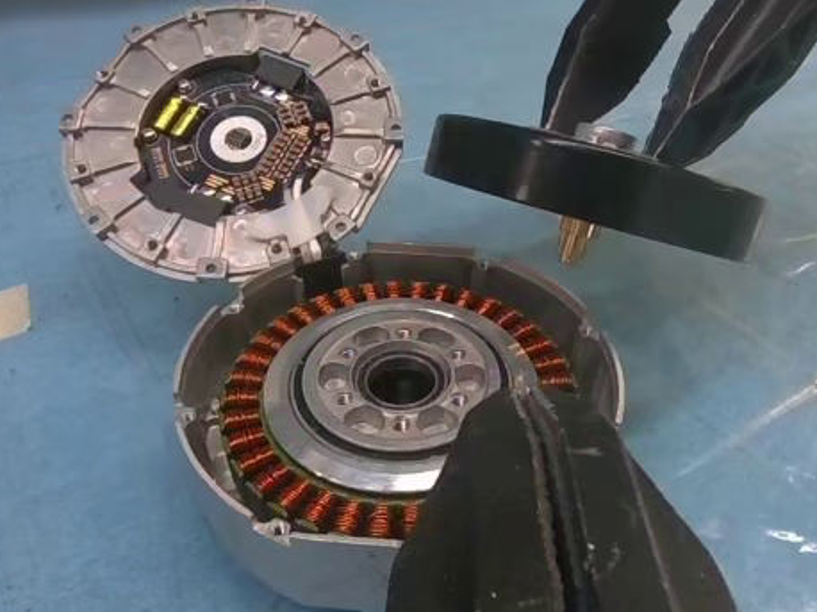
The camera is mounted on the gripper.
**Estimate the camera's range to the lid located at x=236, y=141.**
Somewhere near 19.7 centimeters.

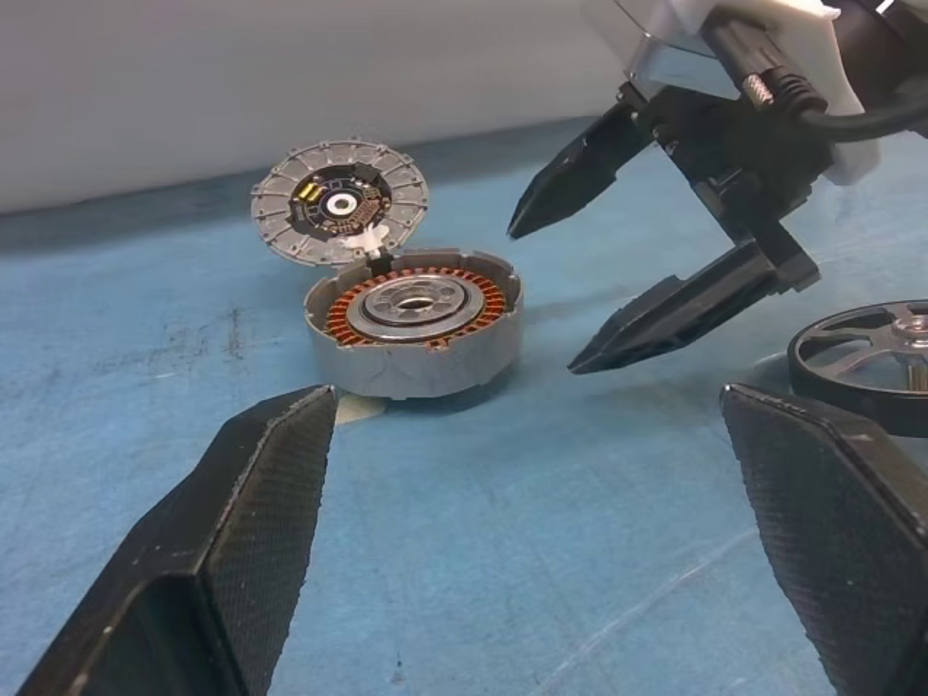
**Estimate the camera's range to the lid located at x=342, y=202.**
Somewhere near 30.9 centimeters.

